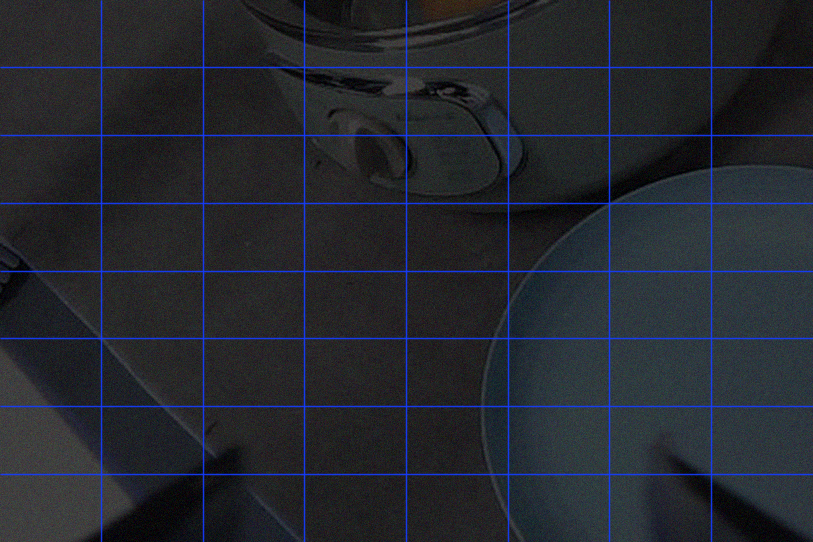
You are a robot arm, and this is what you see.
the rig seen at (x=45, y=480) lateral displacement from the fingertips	Left 21.0 centimeters.
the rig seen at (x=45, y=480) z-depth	46.2 centimeters.
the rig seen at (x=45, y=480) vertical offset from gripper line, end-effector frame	Down 18.3 centimeters.
